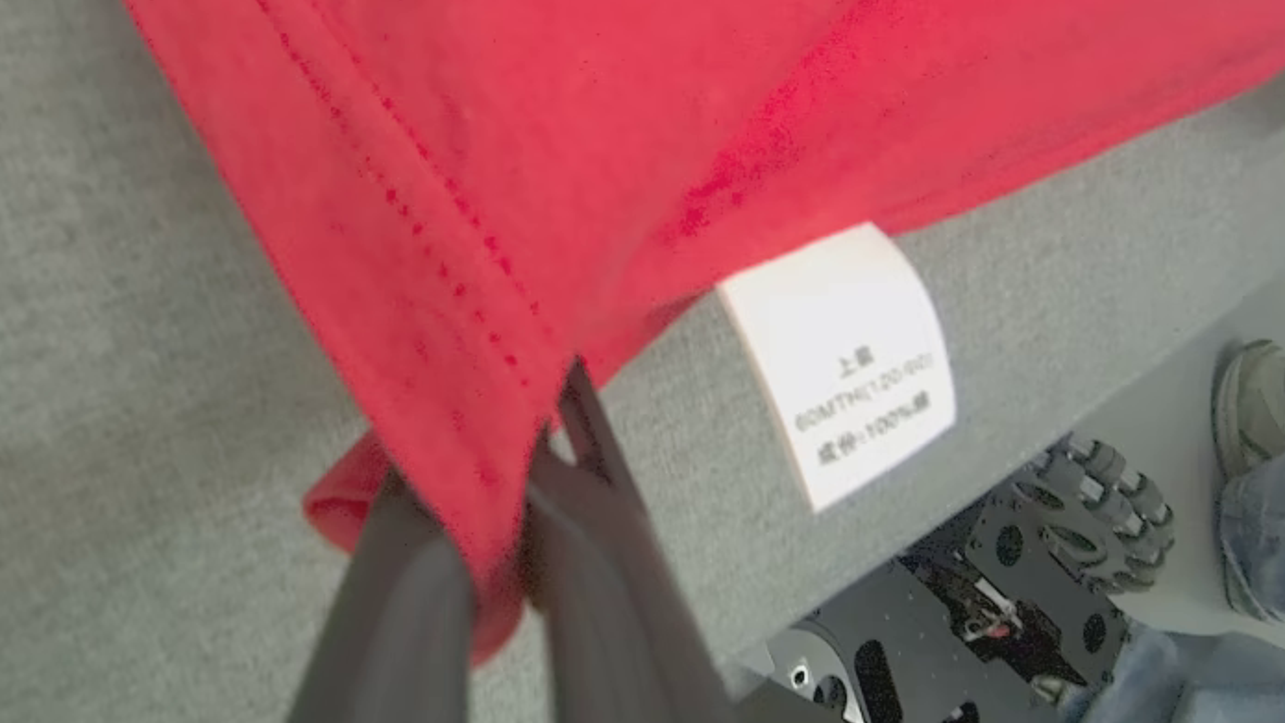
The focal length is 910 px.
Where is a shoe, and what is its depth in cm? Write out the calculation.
Pixel: (1261, 404)
Opposite edges: (1227, 352), (1273, 457)
Apparent size = √((1273 − 1227)² + (457 − 352)²) = 115 px
Actual size ≈ 16.2 cm
Depth = focal length × actual size / apparent size = 910 × 16.2 / 115 = 128.2 cm
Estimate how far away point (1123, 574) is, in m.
0.66
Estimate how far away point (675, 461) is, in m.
0.19
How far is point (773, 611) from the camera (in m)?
0.22
